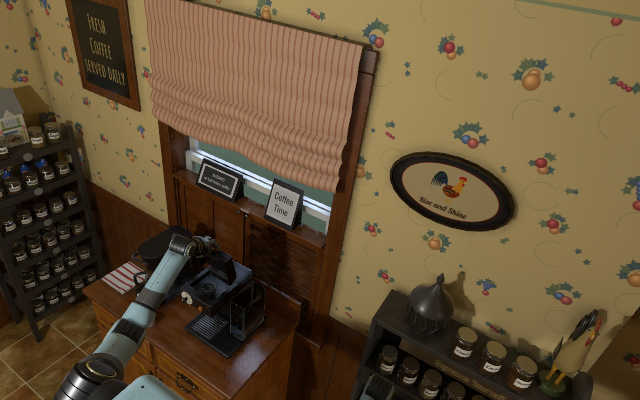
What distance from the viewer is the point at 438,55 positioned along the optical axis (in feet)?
3.700

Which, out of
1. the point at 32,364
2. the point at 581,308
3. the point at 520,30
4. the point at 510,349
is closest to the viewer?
the point at 520,30

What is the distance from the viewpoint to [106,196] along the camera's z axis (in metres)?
2.453

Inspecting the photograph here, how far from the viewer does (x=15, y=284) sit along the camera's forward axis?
227.5 centimetres

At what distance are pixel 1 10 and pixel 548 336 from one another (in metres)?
2.795

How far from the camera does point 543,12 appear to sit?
96.3 centimetres

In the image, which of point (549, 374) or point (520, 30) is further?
point (549, 374)

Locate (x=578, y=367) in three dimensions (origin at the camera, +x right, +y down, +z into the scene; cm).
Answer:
(73.6, 47.7, 114.5)

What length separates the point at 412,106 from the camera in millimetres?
1228

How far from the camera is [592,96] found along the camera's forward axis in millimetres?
981

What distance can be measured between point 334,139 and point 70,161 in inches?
79.17

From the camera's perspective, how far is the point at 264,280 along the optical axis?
6.625ft

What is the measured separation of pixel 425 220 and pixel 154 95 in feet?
4.100

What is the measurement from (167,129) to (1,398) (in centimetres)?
182.9

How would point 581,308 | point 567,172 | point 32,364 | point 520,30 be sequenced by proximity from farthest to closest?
point 32,364
point 581,308
point 567,172
point 520,30

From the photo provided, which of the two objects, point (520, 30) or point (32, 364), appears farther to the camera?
point (32, 364)

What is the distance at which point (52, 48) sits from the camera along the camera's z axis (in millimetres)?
2125

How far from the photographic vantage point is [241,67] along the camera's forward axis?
144.6 centimetres

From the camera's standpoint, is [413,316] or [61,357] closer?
[413,316]

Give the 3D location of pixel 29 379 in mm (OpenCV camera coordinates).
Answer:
(-1700, 1050, 2351)

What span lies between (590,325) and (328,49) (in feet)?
3.675

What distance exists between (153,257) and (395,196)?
105.3 centimetres

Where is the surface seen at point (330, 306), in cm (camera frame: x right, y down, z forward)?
(4.7, 47.7, 179.9)
